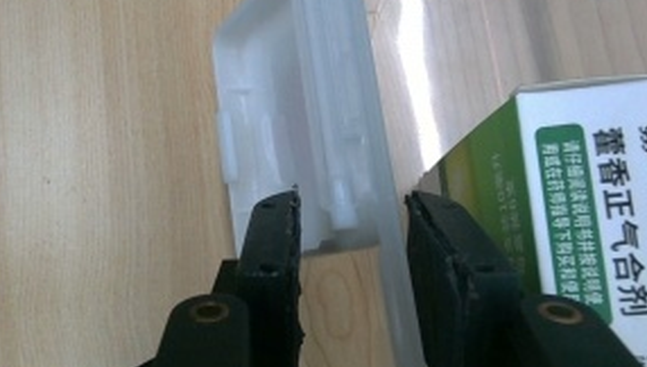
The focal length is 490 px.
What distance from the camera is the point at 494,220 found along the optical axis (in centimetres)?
9.0

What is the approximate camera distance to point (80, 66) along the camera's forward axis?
0.198 m

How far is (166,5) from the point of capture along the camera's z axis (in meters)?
0.202

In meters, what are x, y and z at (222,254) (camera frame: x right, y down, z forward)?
(-0.038, 0.027, 0.185)

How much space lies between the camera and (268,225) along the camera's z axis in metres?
0.092

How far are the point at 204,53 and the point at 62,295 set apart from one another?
4.30 inches

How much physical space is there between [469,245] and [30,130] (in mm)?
184

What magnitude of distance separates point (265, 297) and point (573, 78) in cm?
16.7

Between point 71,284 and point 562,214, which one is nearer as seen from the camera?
point 562,214

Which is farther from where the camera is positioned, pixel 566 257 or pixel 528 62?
pixel 528 62

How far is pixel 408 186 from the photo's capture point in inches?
7.38

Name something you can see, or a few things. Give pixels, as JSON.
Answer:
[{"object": "white latch", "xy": [256, 123]}]

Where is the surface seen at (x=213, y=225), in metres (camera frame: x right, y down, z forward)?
(-0.042, 0.016, 0.187)

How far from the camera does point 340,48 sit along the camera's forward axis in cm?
8.3

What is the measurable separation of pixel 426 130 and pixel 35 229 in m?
0.156

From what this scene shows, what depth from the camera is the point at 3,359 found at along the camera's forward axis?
0.587 ft

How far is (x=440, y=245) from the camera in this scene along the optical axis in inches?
3.24

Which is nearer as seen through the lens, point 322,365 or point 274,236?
point 274,236
